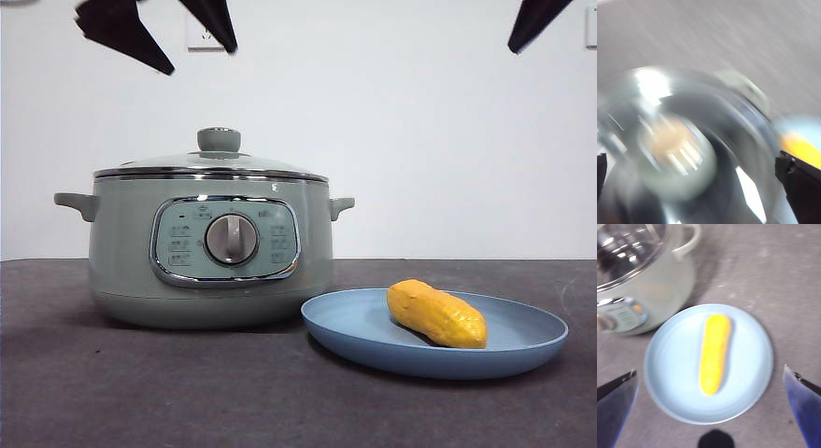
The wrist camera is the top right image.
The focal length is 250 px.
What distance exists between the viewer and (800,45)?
541 millimetres

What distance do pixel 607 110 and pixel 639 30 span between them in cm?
28.3

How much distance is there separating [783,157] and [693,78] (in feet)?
0.692

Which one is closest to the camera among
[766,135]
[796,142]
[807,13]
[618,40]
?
[766,135]

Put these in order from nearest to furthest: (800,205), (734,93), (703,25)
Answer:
(800,205) < (734,93) < (703,25)

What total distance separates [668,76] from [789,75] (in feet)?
0.908

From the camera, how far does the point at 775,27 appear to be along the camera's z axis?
0.562m

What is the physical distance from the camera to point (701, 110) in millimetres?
324

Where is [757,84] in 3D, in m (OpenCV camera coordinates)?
(0.091, -0.051, 0.480)

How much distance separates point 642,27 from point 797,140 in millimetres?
376

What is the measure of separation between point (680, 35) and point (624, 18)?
0.425ft

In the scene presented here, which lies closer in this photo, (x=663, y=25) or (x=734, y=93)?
(x=734, y=93)

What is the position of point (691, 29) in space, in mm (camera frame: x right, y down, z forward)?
(-37, -177, 535)

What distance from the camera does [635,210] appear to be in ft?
0.967

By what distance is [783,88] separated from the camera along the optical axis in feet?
1.578

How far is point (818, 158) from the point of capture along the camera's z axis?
1.279ft

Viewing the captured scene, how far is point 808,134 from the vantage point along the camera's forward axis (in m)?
0.429

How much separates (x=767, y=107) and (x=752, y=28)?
0.202 metres

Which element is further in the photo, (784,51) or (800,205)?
(784,51)

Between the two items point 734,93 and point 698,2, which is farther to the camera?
point 698,2

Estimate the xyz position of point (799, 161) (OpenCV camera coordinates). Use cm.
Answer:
(4.1, 2.3, 12.0)

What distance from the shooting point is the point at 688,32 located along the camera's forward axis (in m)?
0.529

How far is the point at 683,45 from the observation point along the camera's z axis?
509mm
